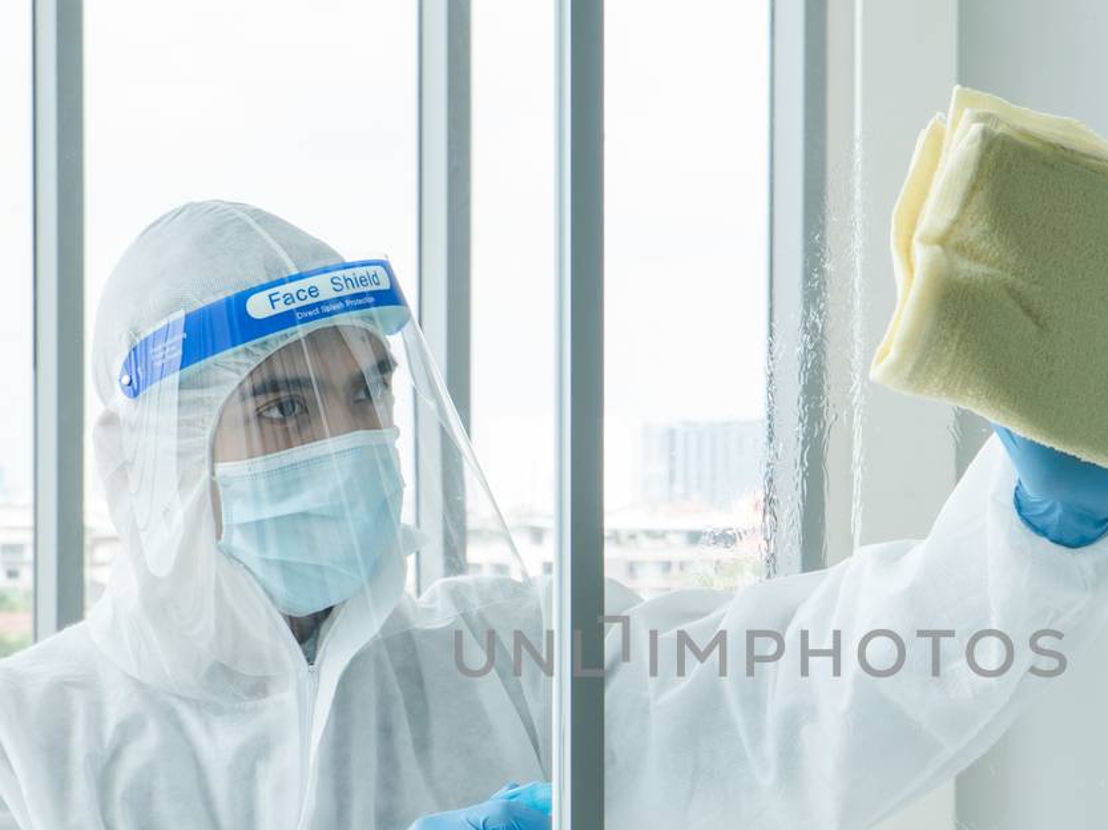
the yellow cleaning cloth depth value ... 1.34 metres
depth at the blue headband of face shield at 265,319 ... 1.34 metres
the face shield at 294,463 depth from viewpoint ... 1.37 metres
depth reading for the surgical face mask at 314,516 ... 1.38 metres
the spot at 209,426 depth (from camera) ... 1.36 metres
depth of the spot at 249,494 ... 1.38 metres
